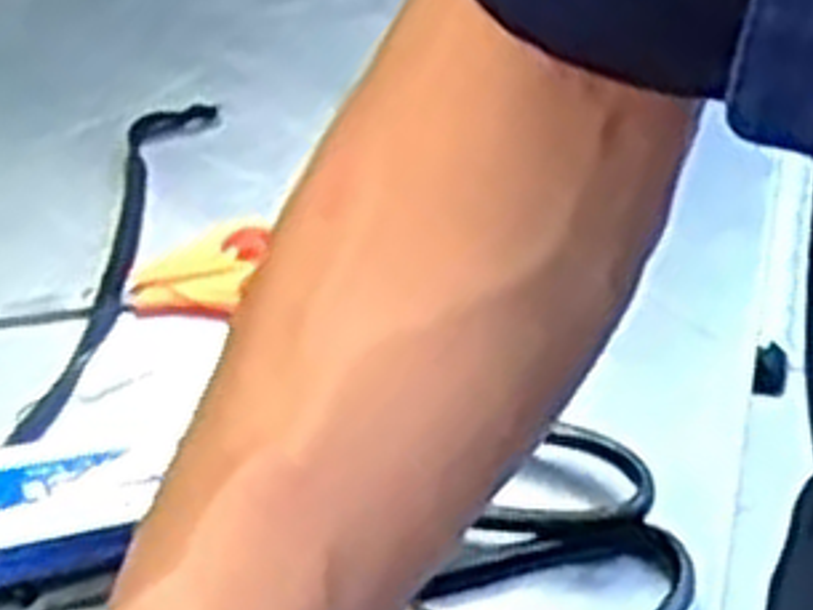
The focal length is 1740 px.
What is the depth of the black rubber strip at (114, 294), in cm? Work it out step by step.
Opposite edges: (182, 107), (15, 446)
True size ≈ 14.9 cm
Size in the image = √((182 − 15)² + (446 − 107)²) = 378 px
Distance from the camera = focal length × true size ÷ size in the image = 1740 × 14.9 ÷ 378 = 68.6 cm
